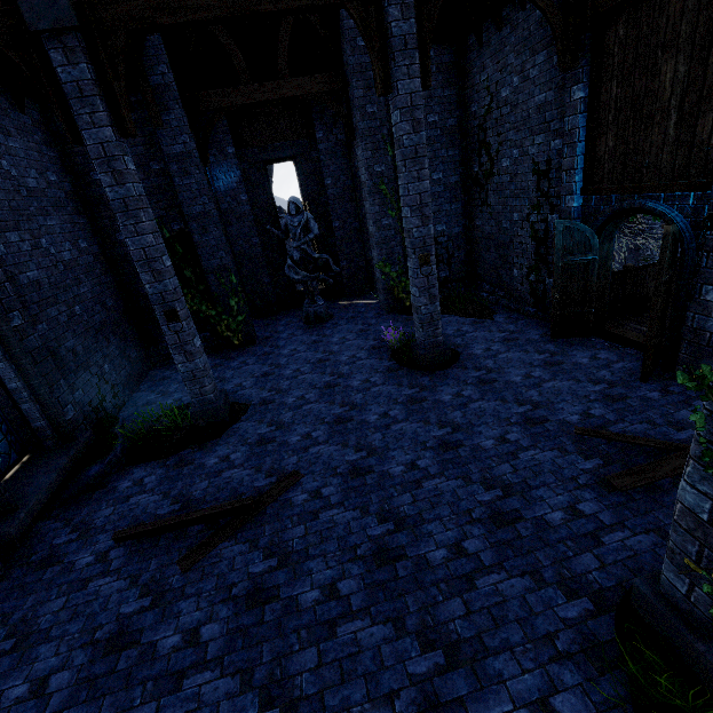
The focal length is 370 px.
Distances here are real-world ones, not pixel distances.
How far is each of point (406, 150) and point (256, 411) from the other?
5915mm

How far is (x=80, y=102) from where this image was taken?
5341 mm

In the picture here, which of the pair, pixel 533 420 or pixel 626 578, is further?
pixel 533 420

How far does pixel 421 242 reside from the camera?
7203 mm

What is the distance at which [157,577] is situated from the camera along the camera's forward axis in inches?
181

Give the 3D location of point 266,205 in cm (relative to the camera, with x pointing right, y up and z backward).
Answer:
(-333, 555, -1337)

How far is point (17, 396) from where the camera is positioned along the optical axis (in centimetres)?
619

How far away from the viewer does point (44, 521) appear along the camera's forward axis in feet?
19.3

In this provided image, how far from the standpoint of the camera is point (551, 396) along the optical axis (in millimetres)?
6584

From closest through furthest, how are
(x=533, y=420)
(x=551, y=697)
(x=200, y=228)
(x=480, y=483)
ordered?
(x=551, y=697), (x=480, y=483), (x=533, y=420), (x=200, y=228)

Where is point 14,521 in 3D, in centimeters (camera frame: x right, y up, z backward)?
(-476, -229, -508)

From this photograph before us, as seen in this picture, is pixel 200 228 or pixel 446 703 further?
pixel 200 228

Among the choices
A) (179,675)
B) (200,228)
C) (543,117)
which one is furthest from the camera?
(200,228)

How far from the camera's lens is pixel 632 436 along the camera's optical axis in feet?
17.0

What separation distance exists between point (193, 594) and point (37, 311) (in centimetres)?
624

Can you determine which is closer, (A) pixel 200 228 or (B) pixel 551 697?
(B) pixel 551 697

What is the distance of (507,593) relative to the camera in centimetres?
372

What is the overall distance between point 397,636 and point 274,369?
283 inches

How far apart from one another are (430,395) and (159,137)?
936cm

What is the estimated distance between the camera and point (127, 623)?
4.12 m

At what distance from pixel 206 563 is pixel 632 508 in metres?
5.21

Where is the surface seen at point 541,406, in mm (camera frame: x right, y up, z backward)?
(3203, -868, -6361)

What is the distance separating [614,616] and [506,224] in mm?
9278
